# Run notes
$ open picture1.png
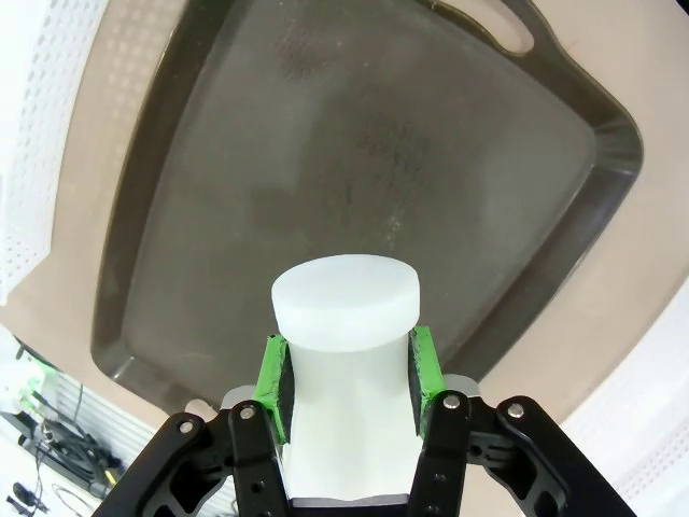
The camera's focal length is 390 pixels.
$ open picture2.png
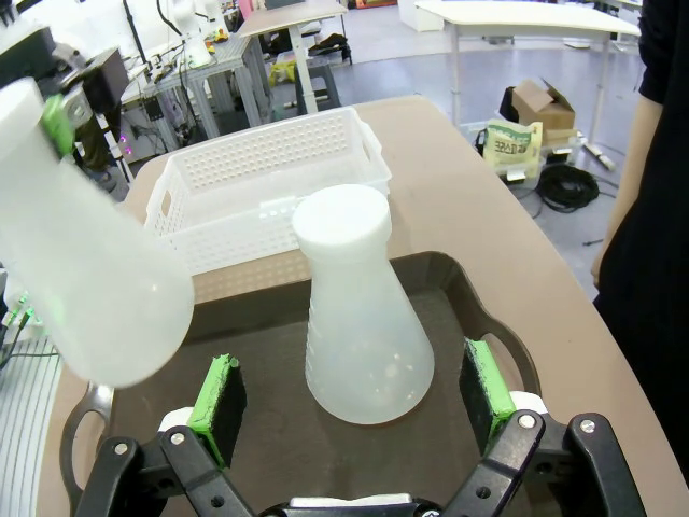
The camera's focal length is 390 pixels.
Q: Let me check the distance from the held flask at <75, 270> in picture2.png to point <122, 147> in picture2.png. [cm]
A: Around 277.8 centimetres.
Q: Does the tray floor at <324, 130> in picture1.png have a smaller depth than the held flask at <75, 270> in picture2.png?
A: Nope.
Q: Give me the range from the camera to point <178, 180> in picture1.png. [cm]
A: Around 24.2 centimetres.
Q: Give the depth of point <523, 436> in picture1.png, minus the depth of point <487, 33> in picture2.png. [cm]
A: -127.7 centimetres.
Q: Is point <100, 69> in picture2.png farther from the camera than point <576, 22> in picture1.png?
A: Nope.
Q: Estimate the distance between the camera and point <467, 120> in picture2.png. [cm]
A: Around 252.1 centimetres.
